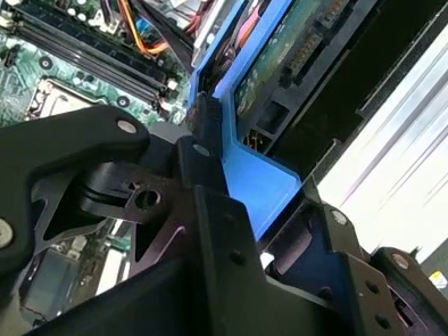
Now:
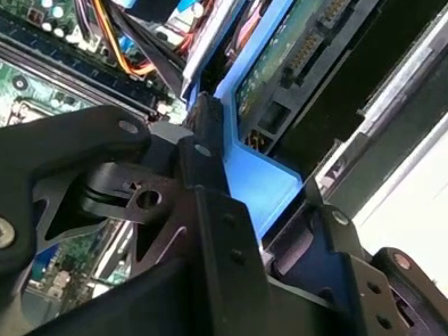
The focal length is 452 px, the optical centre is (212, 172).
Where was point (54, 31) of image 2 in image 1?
[77, 15]
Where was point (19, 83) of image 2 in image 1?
[45, 63]
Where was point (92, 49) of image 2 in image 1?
[111, 31]
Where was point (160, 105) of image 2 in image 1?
[170, 82]
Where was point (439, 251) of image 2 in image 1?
[421, 220]
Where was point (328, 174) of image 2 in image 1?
hidden
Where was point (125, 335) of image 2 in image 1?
on the gripper
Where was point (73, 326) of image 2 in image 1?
on the gripper
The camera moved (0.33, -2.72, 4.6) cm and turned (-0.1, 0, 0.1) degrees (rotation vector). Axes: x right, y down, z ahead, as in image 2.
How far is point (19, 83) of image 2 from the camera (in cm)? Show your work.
Match in image 1: (45, 63)
Lens distortion: small
With the camera's turn undone = (45, 63) rotated by (0.1, 0, -0.1) degrees = (45, 62)
Shift in x = 45 - 19 = 26 px
Pixels from centre = 45 - 212 = -167 px
Depth = (focal length * move right - pixels from centre * move ahead) / shift = (452 * 0.33 - (-167) * 4.6) / 26 = (149.16 - (-768.2)) / 26 = 917.36 / 26 = 35.3 cm
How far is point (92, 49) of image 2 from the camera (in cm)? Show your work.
Match in image 1: (111, 31)
Lens distortion: small
With the camera's turn undone = (111, 31) rotated by (0.1, 0, -0.1) degrees = (111, 30)
Shift in x = 111 - 92 = 19 px
Pixels from centre = 111 - 212 = -101 px
Depth = (focal length * move right - pixels from centre * move ahead) / shift = (452 * 0.33 - (-101) * 4.6) / 19 = (149.16 - (-464.6)) / 19 = 613.76 / 19 = 32.3 cm
